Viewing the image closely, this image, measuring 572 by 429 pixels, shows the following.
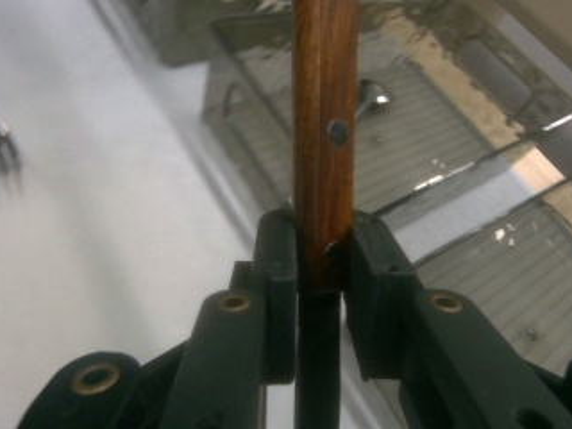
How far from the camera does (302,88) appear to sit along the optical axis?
76mm

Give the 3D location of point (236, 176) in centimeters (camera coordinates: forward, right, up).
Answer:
(27.3, -3.4, 2.7)

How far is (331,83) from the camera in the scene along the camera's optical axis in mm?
75

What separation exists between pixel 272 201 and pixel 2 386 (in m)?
0.165

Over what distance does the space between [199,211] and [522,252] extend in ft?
0.857

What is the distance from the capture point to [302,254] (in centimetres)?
8.1

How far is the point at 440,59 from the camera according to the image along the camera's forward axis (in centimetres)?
39.3

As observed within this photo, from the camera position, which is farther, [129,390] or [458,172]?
[458,172]

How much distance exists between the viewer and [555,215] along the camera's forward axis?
35.3 centimetres

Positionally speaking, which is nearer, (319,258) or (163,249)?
(319,258)

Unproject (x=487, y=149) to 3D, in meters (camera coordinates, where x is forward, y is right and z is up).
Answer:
(0.374, 0.193, 0.063)

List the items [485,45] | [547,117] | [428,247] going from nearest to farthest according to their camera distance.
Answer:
[428,247], [547,117], [485,45]

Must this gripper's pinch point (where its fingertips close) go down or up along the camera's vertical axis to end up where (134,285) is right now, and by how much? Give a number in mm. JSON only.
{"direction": "down", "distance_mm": 33}

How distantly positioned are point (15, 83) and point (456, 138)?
36.2 cm

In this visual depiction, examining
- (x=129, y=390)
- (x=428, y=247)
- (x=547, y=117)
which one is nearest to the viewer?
(x=129, y=390)

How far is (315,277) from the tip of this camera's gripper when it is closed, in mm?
32

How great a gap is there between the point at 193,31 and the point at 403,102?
0.200 m

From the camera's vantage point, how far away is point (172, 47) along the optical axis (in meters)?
0.294

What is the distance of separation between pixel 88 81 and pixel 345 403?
27.5 centimetres

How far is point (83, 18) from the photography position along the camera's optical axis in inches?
12.12

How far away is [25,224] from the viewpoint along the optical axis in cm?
21.5

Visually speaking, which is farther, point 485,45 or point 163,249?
point 485,45

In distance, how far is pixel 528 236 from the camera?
0.329 m

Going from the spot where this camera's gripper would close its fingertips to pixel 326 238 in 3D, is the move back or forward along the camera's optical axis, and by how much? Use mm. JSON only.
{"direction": "back", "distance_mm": 33}

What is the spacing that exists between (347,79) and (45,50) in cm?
29.3

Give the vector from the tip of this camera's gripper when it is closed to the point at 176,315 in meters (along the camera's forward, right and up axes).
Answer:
(0.102, -0.069, -0.049)

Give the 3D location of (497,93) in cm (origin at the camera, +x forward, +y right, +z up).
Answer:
(36.2, 19.8, 11.3)
